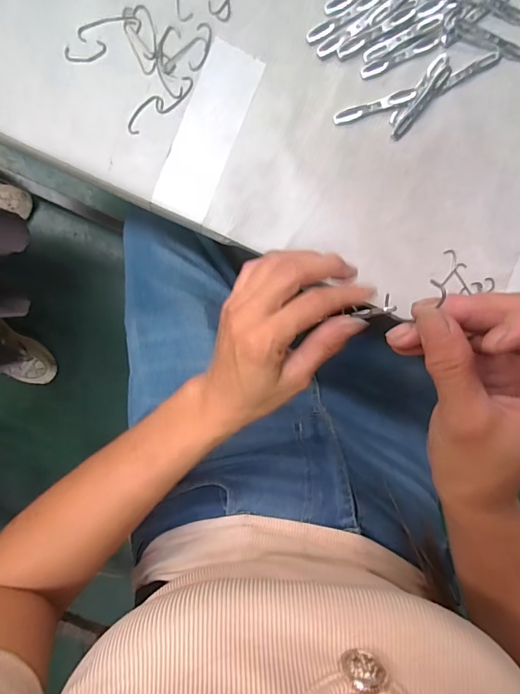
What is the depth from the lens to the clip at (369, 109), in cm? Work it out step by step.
Opposite edges: (332, 121), (415, 94)
Real size across the line of sight: about 7.2 cm
Apparent size = sqrt((415 - 332)^2 + (121 - 94)^2) = 87 px
Focal length: about 410 px
Depth = focal length * real size / apparent size = 410 * 7.2 / 87 = 33.9 cm
